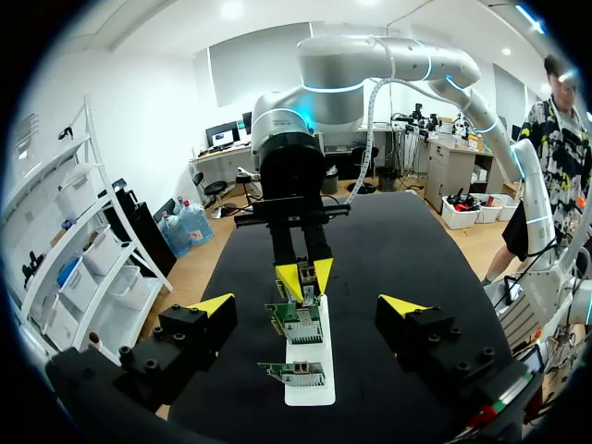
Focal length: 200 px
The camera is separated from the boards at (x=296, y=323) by 24.2 centimetres.
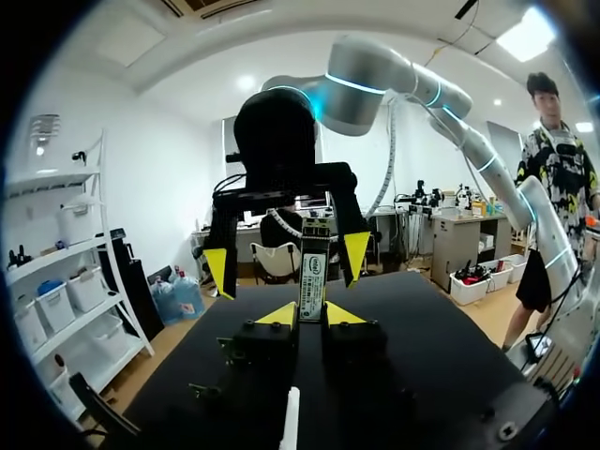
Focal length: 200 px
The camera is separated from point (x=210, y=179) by 299.9 centimetres.
